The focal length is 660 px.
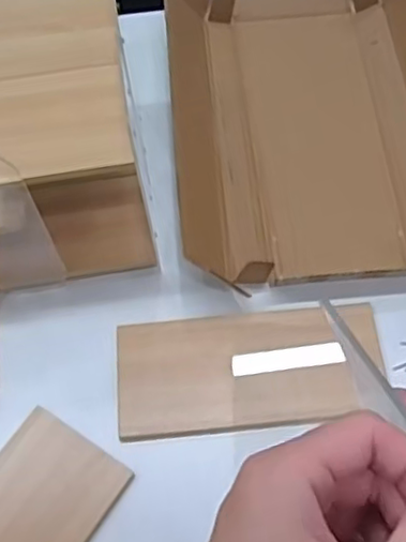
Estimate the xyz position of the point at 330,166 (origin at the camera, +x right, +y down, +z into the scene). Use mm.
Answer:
(195, -159, 1010)

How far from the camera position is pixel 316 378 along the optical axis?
0.855 meters

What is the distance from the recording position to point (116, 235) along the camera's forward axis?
91.9cm

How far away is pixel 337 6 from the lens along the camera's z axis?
1145 mm

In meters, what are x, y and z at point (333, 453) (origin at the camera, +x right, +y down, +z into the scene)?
(0.048, 0.067, 0.242)

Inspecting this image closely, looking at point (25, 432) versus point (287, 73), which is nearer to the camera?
point (25, 432)

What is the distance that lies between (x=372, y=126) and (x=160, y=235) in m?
0.374

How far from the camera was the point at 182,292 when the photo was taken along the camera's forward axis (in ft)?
3.003

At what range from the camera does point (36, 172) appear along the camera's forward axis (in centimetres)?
85.3

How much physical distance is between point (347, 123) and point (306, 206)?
17.6cm

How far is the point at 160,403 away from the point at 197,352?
0.078 meters

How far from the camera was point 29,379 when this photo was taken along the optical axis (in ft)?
2.870

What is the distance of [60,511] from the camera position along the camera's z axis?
0.771 m

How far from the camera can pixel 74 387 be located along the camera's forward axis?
871 mm

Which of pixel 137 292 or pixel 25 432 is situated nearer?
pixel 25 432

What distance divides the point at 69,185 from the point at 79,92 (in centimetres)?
12.2

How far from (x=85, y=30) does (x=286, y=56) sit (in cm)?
42.0

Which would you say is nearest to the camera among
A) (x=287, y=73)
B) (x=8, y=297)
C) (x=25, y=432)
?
(x=25, y=432)

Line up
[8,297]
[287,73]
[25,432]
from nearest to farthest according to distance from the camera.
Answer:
[25,432] → [8,297] → [287,73]

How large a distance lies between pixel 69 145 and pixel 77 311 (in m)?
0.220

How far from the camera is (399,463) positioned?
9.71 inches

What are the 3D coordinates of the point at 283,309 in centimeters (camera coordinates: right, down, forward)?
(10.9, 5.2, 89.4)

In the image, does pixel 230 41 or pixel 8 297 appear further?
pixel 230 41
